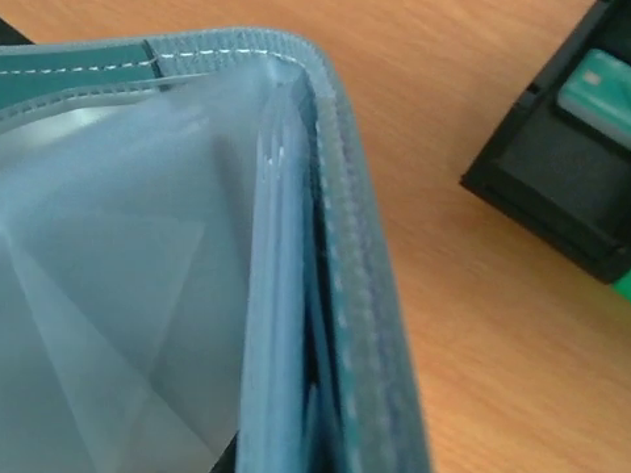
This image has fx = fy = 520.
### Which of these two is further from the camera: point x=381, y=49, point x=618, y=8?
point x=381, y=49

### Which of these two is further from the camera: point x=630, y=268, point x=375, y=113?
point x=375, y=113

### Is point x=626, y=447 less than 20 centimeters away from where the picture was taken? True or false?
false

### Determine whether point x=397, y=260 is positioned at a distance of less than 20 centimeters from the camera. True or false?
false

